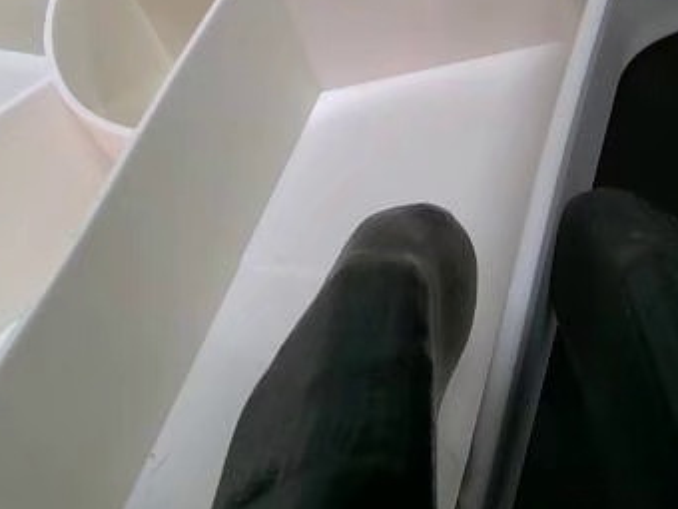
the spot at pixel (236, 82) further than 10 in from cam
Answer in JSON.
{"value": false}
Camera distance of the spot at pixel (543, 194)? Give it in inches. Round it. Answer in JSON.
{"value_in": 4}
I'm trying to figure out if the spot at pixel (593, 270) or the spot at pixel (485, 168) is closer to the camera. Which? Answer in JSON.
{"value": "spot at pixel (593, 270)"}
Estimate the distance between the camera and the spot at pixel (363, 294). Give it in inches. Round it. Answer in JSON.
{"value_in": 3}
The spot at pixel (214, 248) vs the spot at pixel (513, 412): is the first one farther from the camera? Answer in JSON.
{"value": true}
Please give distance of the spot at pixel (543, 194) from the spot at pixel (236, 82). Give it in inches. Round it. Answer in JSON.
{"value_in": 3}
